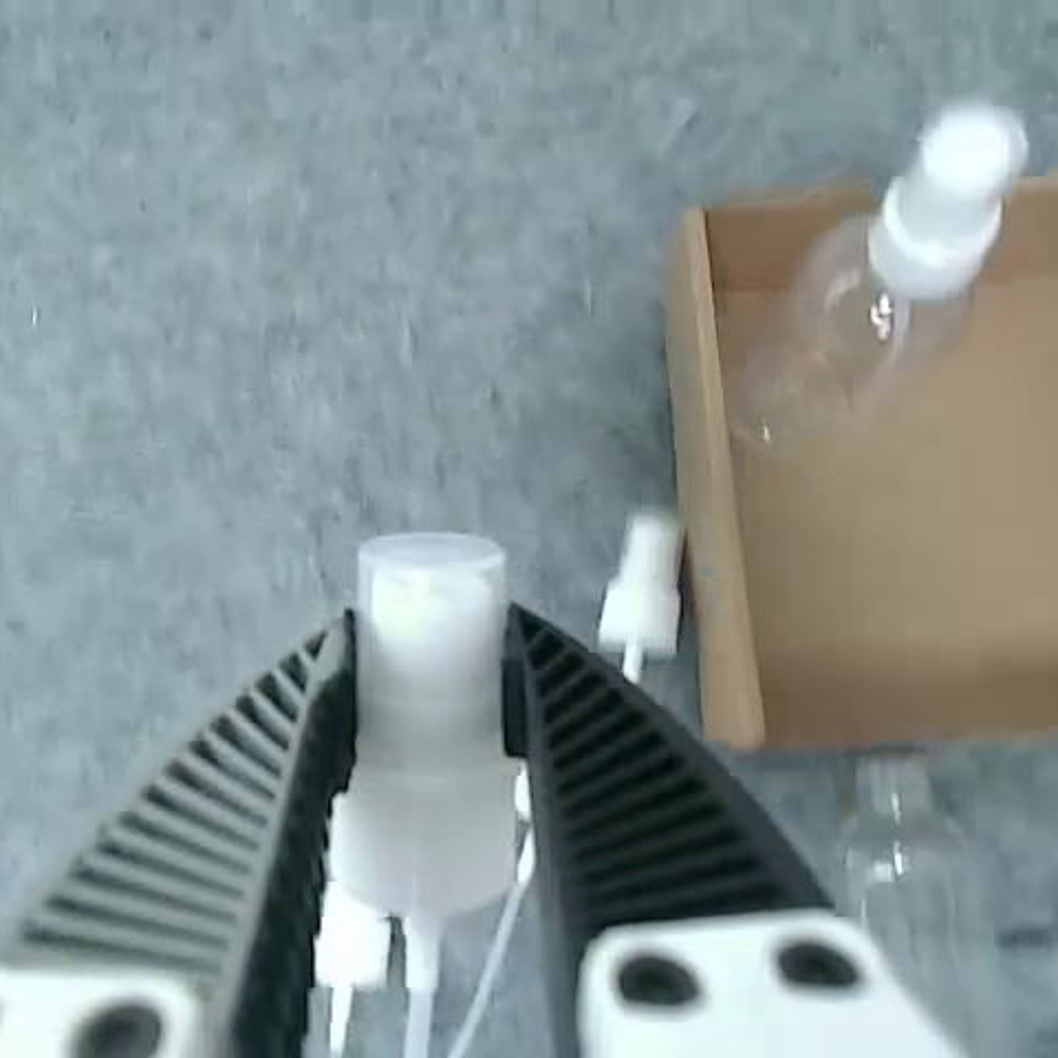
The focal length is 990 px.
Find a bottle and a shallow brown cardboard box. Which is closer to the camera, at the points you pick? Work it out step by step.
Bottle: pixel (876, 298), depth ≈ 28.3 cm
Shallow brown cardboard box: pixel (951, 567), depth ≈ 35.5 cm
Compare the depths: 28.3 < 35.5
Closer: bottle
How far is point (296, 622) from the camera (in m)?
0.36
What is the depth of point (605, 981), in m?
0.08
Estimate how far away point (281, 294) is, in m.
0.40
